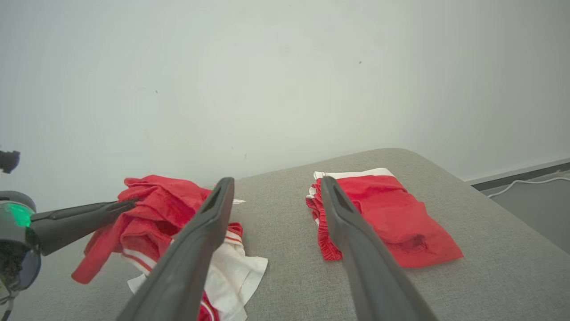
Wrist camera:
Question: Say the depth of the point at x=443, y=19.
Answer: 21.9 inches

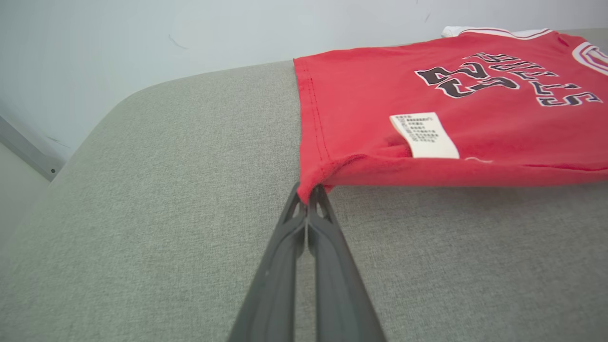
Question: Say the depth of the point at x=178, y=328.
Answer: 5.3 inches

